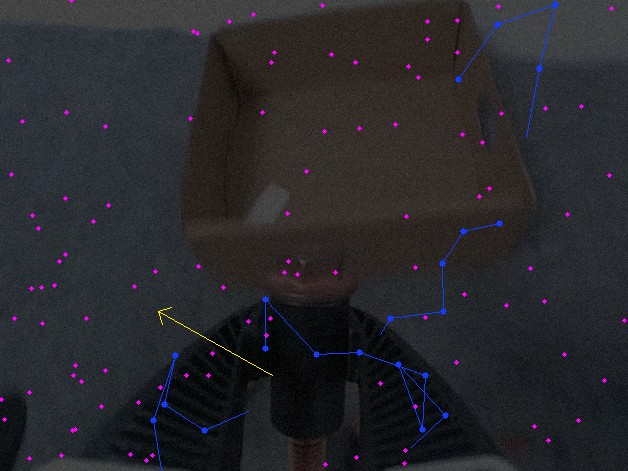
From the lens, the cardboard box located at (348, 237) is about 26.5 cm away.
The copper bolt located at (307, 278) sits 11.5 cm from the camera.
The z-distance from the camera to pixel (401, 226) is 25.7 cm.
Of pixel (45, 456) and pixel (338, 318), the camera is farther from pixel (45, 456).
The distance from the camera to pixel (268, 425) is 27.7 cm.
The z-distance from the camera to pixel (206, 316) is 31.9 cm.
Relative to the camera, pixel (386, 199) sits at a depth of 34.7 cm.
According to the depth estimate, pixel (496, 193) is 31.0 cm from the camera.
